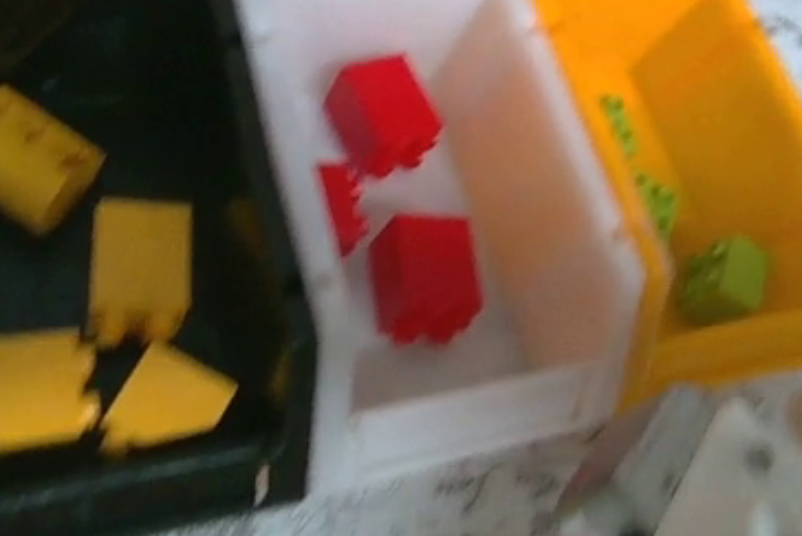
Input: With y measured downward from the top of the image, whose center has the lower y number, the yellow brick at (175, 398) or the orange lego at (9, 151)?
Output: the orange lego
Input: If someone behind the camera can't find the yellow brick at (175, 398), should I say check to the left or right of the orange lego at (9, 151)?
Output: right
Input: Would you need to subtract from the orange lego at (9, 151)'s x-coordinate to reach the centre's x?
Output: no
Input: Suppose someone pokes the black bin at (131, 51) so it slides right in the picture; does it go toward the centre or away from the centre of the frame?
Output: toward the centre
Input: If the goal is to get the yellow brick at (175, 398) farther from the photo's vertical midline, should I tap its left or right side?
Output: right
